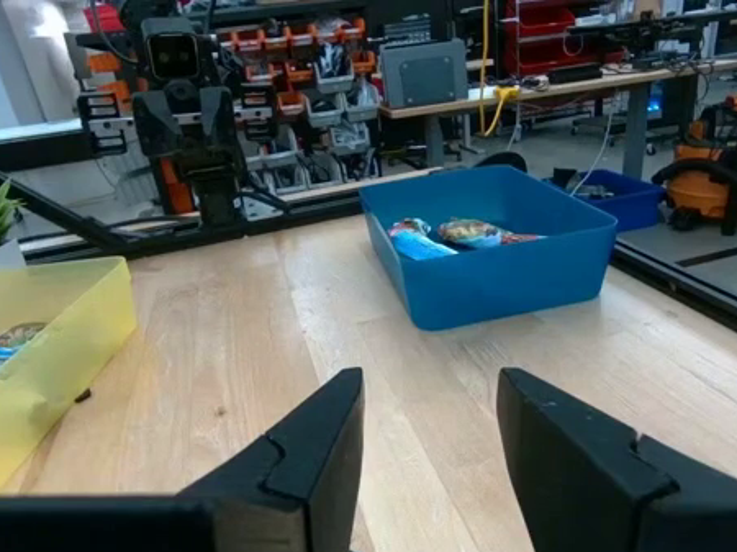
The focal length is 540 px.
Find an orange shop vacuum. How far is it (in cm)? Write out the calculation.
Pixel: (718, 179)
Edge pixels: (705, 108), (734, 232)
Span in pixels = √((734 - 705)² + (232 - 108)²) = 127 px
True span ≈ 58.0 cm
Depth = focal length × true span / span in pixels = 540 × 58.0 / 127 = 246.6 cm
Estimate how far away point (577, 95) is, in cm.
249.5
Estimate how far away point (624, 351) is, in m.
0.39
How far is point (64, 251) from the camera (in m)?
0.71
